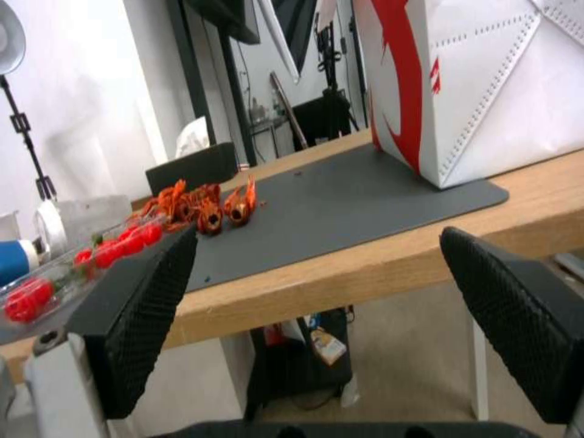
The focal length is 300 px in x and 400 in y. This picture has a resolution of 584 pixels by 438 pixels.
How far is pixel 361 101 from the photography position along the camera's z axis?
8.393 ft

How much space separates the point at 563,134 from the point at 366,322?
1.255m

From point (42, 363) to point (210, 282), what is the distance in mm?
207

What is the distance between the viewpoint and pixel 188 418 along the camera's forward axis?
3.842 ft

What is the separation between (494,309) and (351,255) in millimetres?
143

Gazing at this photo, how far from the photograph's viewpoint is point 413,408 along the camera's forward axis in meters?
1.023

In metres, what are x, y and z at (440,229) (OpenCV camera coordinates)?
(0.108, 0.005, 0.219)

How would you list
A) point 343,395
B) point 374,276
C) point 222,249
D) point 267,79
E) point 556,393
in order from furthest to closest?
1. point 267,79
2. point 343,395
3. point 222,249
4. point 374,276
5. point 556,393

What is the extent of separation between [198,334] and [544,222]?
0.252 meters

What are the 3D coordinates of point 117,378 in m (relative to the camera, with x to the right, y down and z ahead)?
(-0.043, 0.029, 0.070)

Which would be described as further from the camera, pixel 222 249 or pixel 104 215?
pixel 104 215

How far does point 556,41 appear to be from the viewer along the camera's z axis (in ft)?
0.783

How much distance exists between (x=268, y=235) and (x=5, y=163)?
1.114 m

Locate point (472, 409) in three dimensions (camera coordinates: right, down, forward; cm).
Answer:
(57.9, 46.6, 96.2)

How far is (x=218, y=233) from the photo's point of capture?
1.273ft

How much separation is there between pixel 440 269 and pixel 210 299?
176 mm

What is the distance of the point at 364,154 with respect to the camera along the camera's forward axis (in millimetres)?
525

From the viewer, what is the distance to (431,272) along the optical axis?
0.203 m

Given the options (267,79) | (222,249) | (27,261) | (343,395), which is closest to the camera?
(222,249)

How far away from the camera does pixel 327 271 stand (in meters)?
0.221

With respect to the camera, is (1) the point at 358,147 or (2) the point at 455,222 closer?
(2) the point at 455,222

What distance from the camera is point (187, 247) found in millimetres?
111

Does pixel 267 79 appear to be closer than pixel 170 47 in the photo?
No
